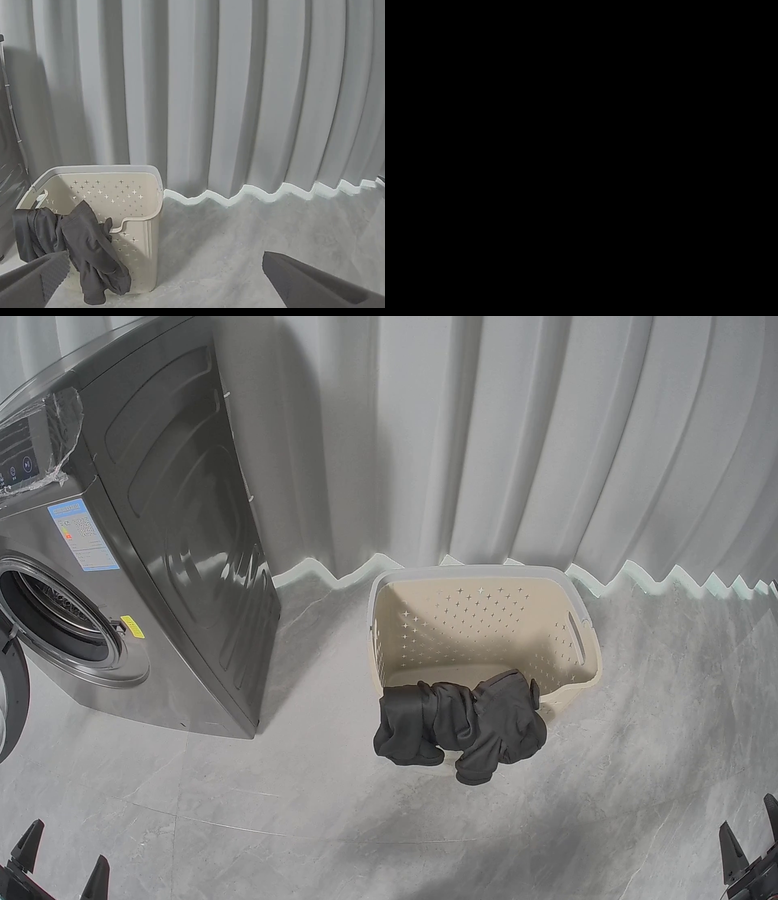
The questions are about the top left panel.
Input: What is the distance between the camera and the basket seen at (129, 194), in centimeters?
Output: 67.5
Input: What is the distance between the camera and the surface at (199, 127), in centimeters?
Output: 90.7
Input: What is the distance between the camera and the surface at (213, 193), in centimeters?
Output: 110.1
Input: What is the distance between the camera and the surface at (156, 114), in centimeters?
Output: 87.3
